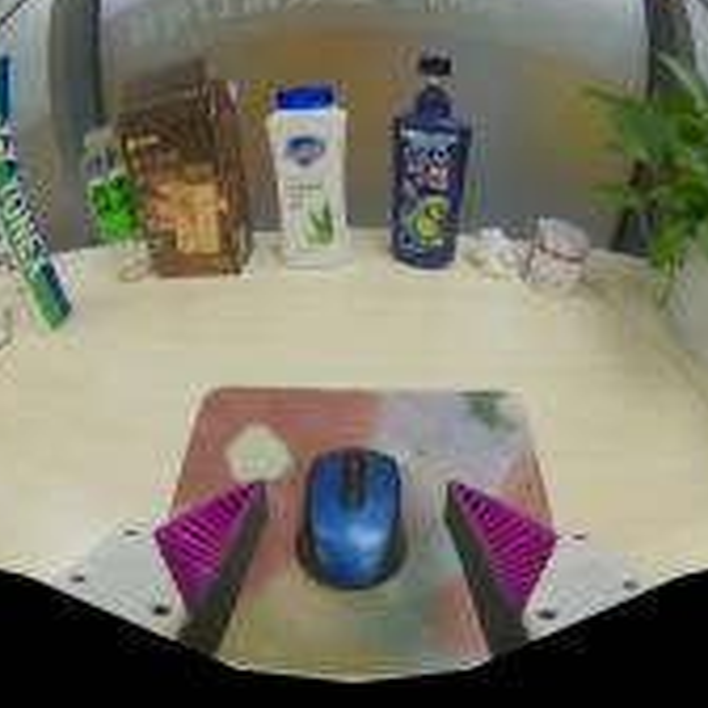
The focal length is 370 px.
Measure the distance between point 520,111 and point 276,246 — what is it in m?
0.413

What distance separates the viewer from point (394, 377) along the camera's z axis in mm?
298

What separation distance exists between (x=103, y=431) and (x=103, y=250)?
394 mm

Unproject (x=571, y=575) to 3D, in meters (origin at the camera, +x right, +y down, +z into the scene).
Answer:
(0.059, 0.061, 0.074)

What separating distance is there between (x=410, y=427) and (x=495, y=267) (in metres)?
0.240

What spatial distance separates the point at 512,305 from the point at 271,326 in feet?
0.816

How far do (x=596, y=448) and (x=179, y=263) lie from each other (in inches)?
18.41

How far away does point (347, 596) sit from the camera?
0.179 metres

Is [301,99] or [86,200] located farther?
[86,200]

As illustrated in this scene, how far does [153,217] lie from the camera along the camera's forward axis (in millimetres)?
351

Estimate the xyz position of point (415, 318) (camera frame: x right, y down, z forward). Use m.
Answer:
(0.059, -0.034, 0.351)

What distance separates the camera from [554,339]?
0.329 meters

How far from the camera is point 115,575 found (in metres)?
0.069

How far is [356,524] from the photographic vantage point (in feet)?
0.580

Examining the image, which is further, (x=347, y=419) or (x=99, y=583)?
(x=347, y=419)

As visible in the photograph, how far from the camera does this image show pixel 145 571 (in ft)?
0.247

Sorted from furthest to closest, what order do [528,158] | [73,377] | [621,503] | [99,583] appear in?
1. [528,158]
2. [73,377]
3. [621,503]
4. [99,583]

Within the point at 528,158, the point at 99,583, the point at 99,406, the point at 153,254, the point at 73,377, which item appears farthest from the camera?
the point at 528,158

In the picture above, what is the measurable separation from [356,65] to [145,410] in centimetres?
49.8

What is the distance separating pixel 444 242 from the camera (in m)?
0.384

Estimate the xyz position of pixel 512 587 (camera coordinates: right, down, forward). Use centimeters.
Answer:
(4.3, 6.4, 7.9)

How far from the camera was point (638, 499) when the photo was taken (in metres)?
0.203

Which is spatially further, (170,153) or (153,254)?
(153,254)
